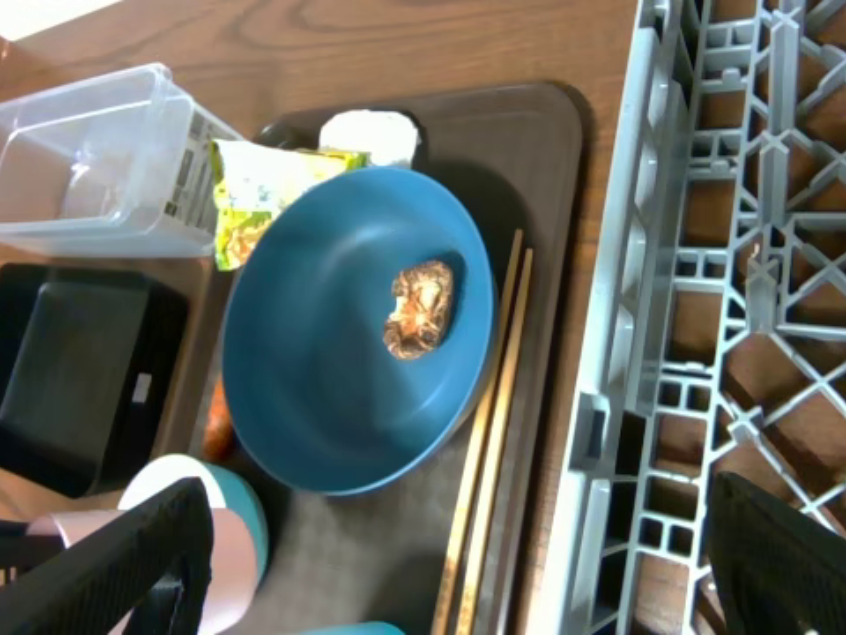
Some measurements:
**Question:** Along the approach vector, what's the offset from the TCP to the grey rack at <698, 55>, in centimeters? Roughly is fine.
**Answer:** 28 cm

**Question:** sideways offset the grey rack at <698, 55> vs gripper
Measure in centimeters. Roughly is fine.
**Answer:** 13 cm to the right

